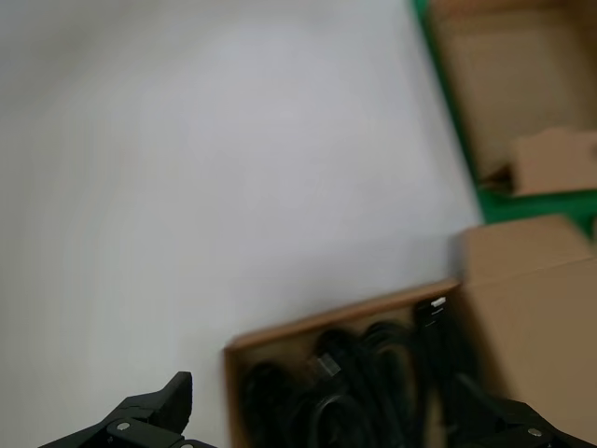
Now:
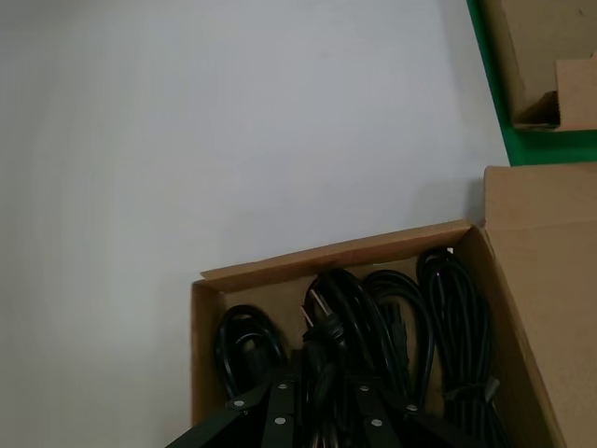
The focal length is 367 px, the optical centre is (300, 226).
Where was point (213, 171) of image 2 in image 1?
[222, 238]
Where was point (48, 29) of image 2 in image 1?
[53, 107]
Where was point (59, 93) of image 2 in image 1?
[67, 169]
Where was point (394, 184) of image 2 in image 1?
[385, 242]
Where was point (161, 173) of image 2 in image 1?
[173, 242]
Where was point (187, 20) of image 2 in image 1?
[186, 95]
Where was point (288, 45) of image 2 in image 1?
[281, 117]
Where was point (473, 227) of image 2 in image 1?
[460, 284]
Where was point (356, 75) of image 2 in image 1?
[344, 144]
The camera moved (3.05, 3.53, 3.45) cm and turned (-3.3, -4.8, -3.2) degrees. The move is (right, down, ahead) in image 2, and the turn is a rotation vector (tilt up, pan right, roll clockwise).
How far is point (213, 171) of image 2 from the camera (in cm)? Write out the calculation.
Match in image 1: (222, 238)
Lens distortion: small
With the camera's turn undone = (222, 238) rotated by (3.3, 4.8, 3.2) degrees = (254, 213)
Shift in y = 213 - 171 = 42 px
Pixels from centre = 213 - 226 = -13 px
Depth = (focal length * move down - pixels from centre * move ahead) / shift = (367 * 3.53 - (-13) * 3.45) / 42 = (1295.51 - (-44.85)) / 42 = 1340.36 / 42 = 31.9 cm
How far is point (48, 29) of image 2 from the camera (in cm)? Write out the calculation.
Match in image 1: (53, 107)
Lens distortion: small
With the camera's turn undone = (53, 107) rotated by (3.3, 4.8, 3.2) degrees = (98, 77)
Shift in x = 98 - 48 = 50 px
Pixels from centre = 98 - 300 = -202 px
Depth = (focal length * move right - pixels from centre * move ahead) / shift = (367 * 3.05 - (-202) * 3.45) / 50 = (1119.35 - (-696.9)) / 50 = 1816.25 / 50 = 36.3 cm
